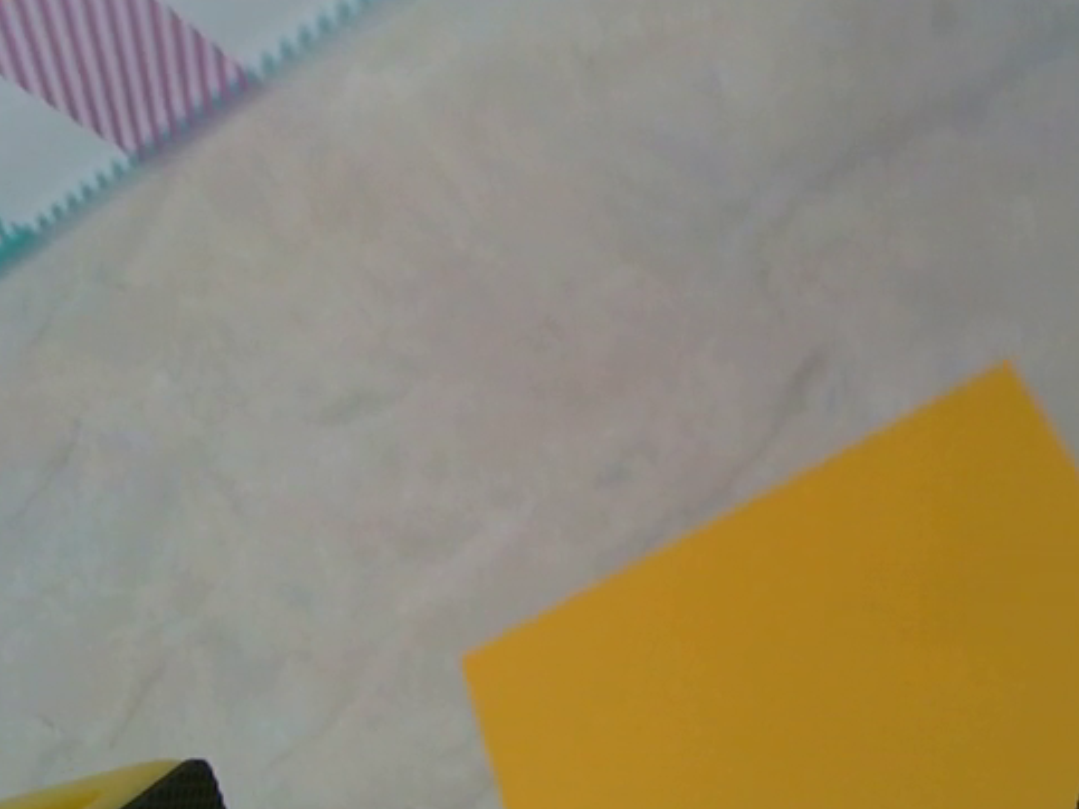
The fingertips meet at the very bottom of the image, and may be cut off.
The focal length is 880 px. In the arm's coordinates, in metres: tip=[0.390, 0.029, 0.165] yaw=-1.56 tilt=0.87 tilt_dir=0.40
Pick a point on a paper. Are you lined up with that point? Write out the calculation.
Paper: pixel (791, 752)
Spot straight below the gripper: (892, 778)
Error right in the picture ≈ -0.026 m
Error up in the picture ≈ 0.007 m
Picture right, in the arm's axes = (cos(yaw), sin(yaw)) = (cos(-1.56), sin(-1.56)) = (0.011, -1.000)
Picture up, in the arm's axes = (-sin(yaw), cos(yaw)) = (1.000, 0.011)
Move = error right × picture right + error up × picture up = -0.026 × (0.011, -1.000) + 0.007 × (1.000, 0.011) = (0.007, 0.026) m
New position = tip + move = (0.390, 0.029) + (0.007, 0.026) = (0.397, 0.055) m
Distance to move = √(0.007² + 0.026²) = 0.027 m
Lined up (within 0.02 m)? 0.027 ≥ 0.02, so no
